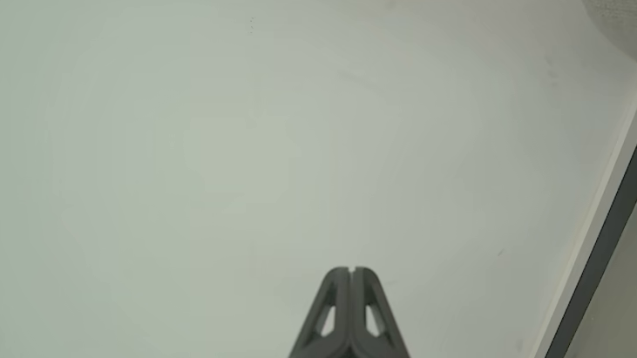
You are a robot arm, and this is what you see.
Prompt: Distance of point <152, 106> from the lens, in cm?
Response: Depth: 61.9 centimeters.

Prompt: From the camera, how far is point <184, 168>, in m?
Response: Estimated at 0.649 meters.

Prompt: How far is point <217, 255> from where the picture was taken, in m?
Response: Depth: 0.699 meters.

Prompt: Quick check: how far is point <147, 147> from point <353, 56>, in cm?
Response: I get 31.4 centimeters.

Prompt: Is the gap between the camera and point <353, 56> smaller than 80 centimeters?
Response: yep

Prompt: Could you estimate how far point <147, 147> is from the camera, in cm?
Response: Looks like 64.0 centimeters.

